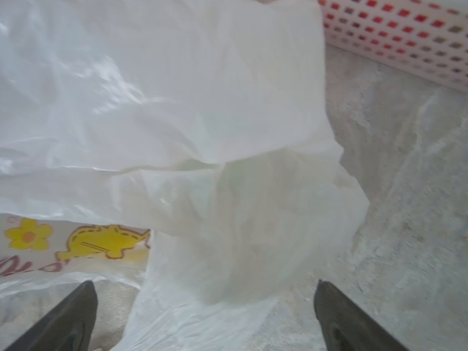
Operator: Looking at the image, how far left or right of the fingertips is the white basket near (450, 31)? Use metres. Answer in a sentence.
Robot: Measured sideways from the fingers, the position of the white basket near (450, 31) is 0.160 metres right.
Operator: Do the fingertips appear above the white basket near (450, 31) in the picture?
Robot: No.
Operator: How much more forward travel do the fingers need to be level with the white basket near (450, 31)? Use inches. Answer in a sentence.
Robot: Ignoring sideways offset, the white basket near (450, 31) is ahead of the fingertips along the gripper's pointing direction by 4.2 inches.
